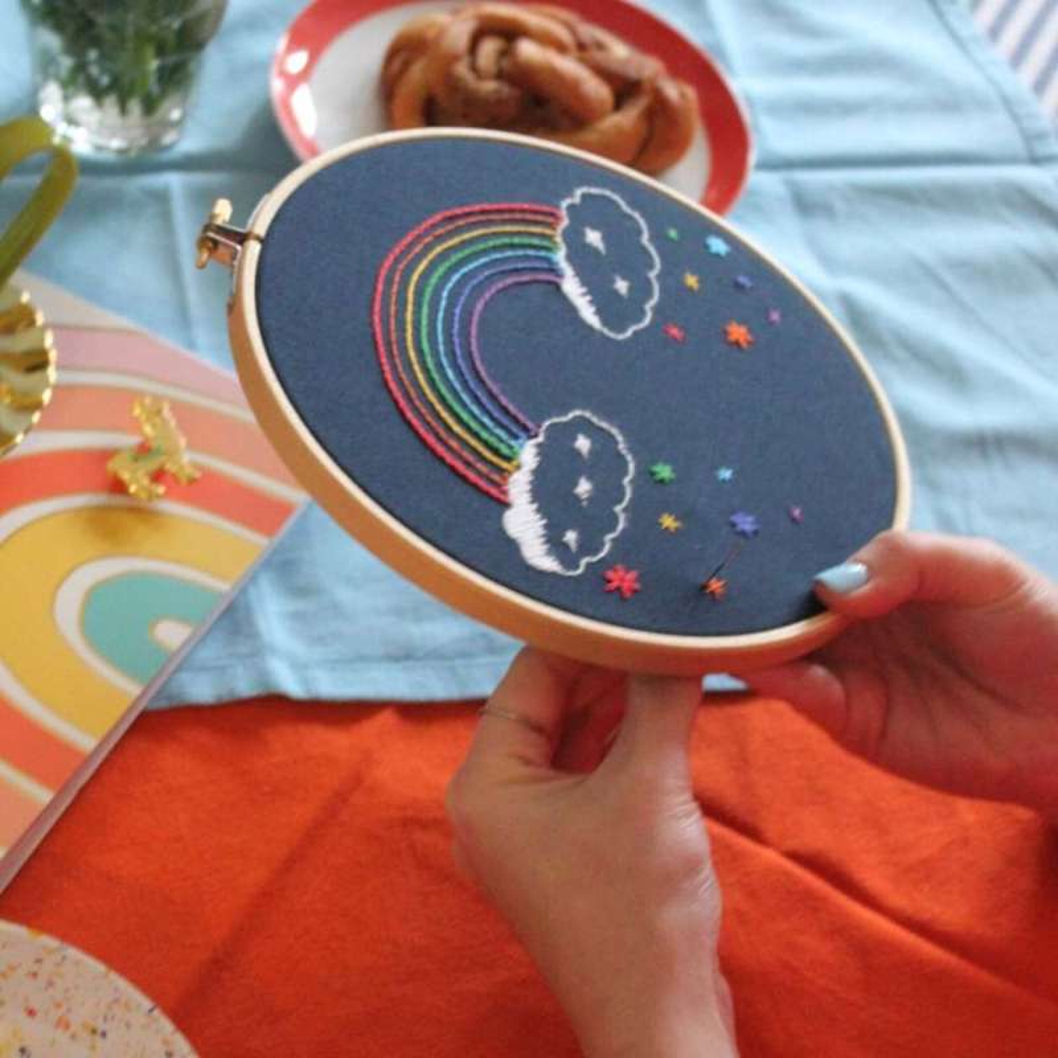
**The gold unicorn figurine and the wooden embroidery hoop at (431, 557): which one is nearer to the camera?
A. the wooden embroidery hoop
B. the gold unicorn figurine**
A

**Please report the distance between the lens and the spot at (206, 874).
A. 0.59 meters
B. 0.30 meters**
A

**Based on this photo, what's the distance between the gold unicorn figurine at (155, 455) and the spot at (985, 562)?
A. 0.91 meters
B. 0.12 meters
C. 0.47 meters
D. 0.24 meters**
D

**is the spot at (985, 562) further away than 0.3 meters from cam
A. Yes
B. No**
A

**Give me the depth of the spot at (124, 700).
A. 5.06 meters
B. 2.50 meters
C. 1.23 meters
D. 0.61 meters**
D

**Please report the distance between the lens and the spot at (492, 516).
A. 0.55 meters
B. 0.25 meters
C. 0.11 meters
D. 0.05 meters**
A

